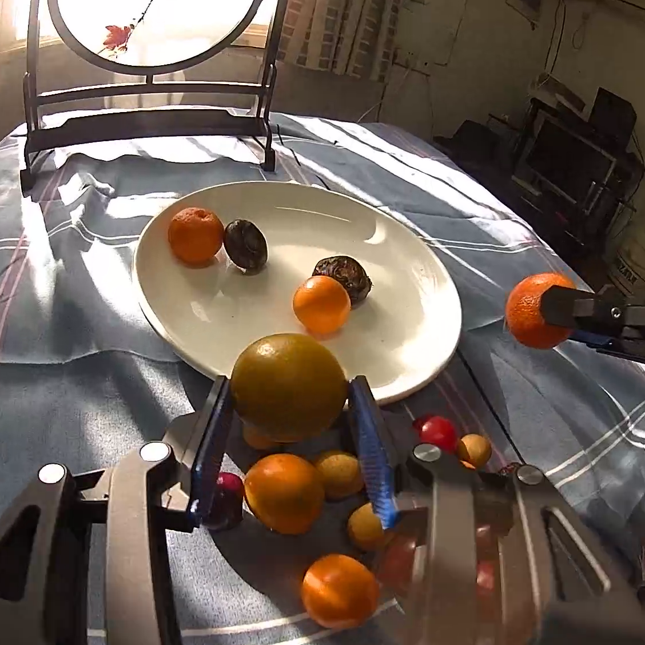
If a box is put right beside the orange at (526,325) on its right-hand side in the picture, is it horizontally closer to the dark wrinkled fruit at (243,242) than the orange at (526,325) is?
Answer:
no
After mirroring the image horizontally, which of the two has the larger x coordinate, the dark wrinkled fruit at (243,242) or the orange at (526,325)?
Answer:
the dark wrinkled fruit
